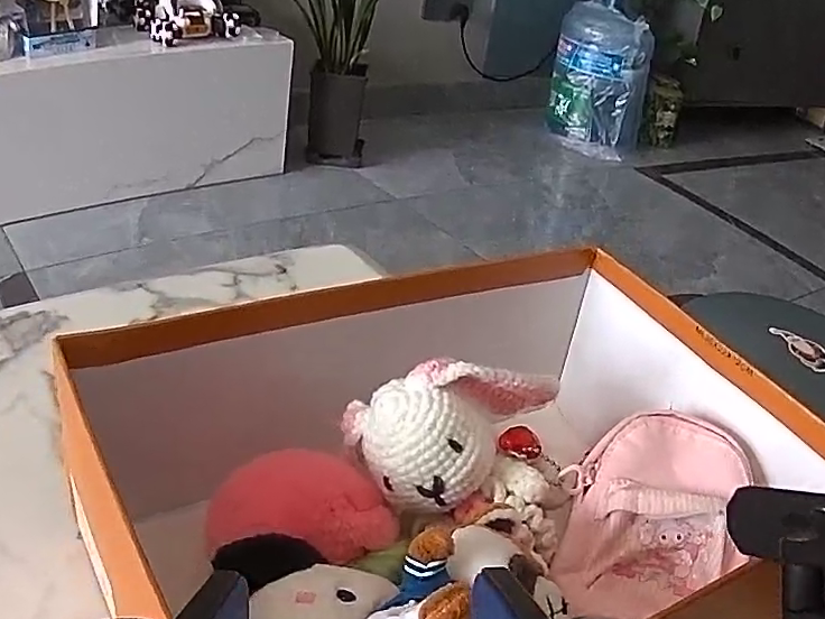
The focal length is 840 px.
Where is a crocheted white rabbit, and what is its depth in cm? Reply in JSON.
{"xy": [426, 433], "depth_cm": 34.5}
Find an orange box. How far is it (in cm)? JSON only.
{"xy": [165, 403], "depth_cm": 36.9}
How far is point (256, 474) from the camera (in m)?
0.363
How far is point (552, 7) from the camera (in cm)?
229.0
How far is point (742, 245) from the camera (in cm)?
184.9
